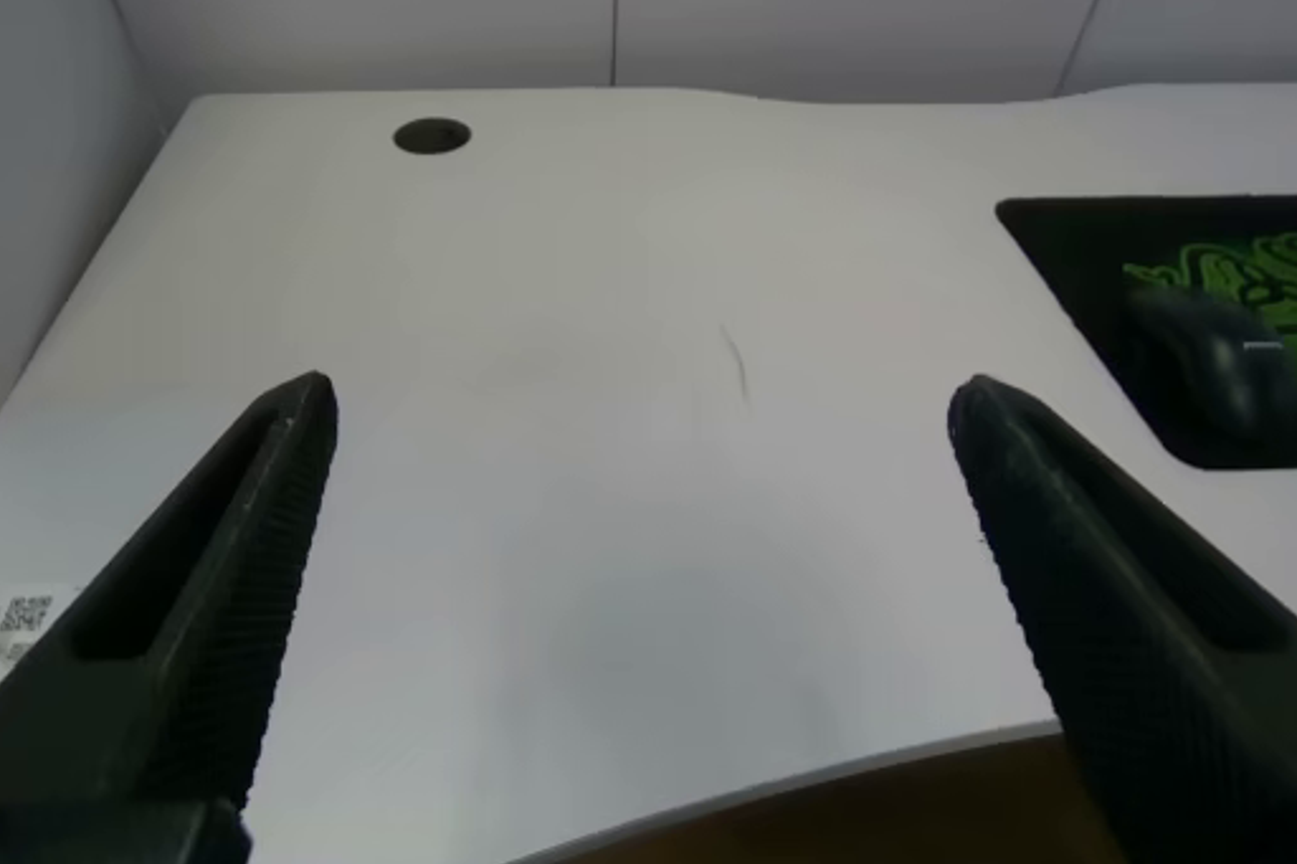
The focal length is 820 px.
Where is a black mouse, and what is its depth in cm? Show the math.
Position in the image: (1222, 358)
Edges: (1130, 292), (1292, 414)
Apparent size = √((1292 − 1130)² + (414 − 292)²) = 203 px
True size ≈ 10.5 cm
Depth = focal length × true size ÷ apparent size = 820 × 10.5 ÷ 203 = 42.4 cm
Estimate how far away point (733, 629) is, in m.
0.33
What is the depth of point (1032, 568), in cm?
9.8
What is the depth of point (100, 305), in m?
0.48
